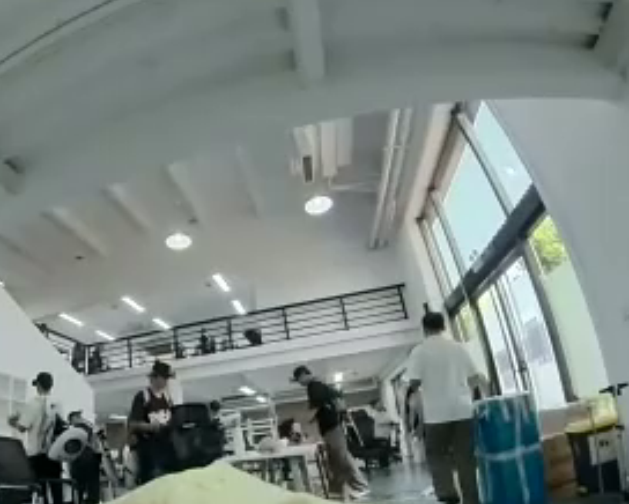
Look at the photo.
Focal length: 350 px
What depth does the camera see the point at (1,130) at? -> Around 158 cm.
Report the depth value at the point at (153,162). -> Around 189 cm.
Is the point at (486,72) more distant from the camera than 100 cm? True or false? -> True.
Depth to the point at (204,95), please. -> Around 189 cm.
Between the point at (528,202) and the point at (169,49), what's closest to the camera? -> The point at (169,49).
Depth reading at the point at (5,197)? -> Around 176 cm.
